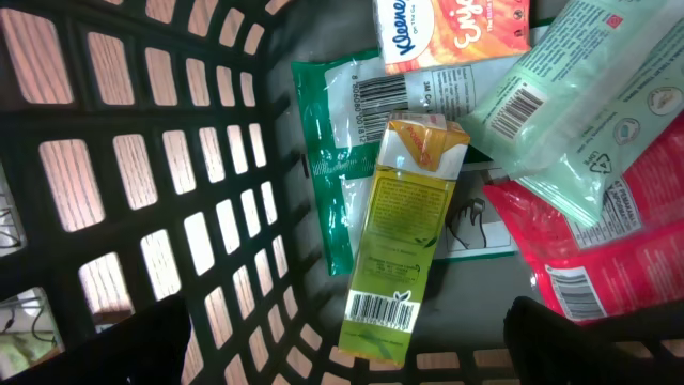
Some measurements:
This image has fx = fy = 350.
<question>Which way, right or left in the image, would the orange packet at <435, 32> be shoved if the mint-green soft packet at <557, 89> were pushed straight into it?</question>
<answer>left</answer>
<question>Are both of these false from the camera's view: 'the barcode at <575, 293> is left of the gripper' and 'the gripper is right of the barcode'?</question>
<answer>yes</answer>
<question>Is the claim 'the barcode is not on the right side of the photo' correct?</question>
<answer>no</answer>
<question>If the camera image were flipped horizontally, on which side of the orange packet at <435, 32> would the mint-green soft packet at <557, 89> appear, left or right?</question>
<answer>left</answer>
